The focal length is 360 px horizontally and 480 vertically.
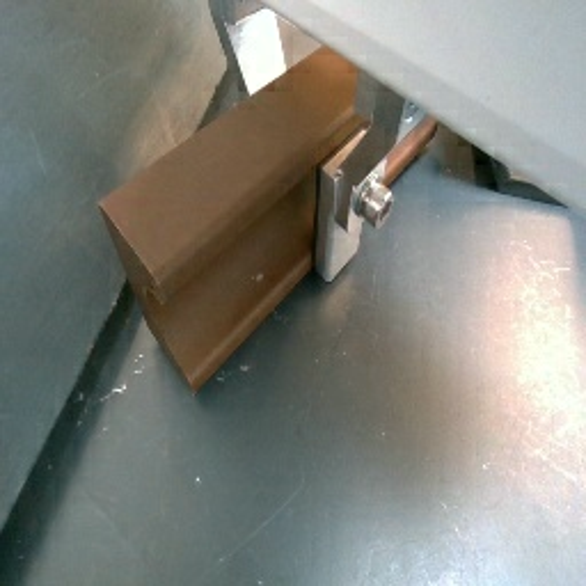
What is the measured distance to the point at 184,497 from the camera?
107 millimetres

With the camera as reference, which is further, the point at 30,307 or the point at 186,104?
the point at 186,104

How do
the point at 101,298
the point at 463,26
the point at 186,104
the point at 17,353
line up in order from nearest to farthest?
1. the point at 463,26
2. the point at 17,353
3. the point at 101,298
4. the point at 186,104

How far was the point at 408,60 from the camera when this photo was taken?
69 millimetres

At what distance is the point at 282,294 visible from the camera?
5.45 inches

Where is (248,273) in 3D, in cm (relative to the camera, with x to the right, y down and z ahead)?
(-1.3, -0.5, 12.4)

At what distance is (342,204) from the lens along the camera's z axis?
0.123m

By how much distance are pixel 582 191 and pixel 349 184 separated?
2.70 inches

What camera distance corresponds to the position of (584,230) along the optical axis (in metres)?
0.160

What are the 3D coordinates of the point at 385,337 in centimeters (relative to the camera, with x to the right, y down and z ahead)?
(3.7, 1.3, 13.3)

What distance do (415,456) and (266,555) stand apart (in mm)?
51

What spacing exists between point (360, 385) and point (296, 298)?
0.117 ft

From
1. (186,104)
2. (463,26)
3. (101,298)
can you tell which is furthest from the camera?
(186,104)

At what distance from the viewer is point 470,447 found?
11.5cm

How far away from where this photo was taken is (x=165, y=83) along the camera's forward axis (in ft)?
0.539

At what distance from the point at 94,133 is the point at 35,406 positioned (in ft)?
0.252

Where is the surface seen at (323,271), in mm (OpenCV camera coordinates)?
(15, -6, 141)

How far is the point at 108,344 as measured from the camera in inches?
5.07

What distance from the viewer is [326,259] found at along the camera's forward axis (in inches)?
5.44

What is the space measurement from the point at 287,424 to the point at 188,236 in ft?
0.184

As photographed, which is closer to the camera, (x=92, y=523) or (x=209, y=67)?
(x=92, y=523)

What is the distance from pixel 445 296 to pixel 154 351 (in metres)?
0.113
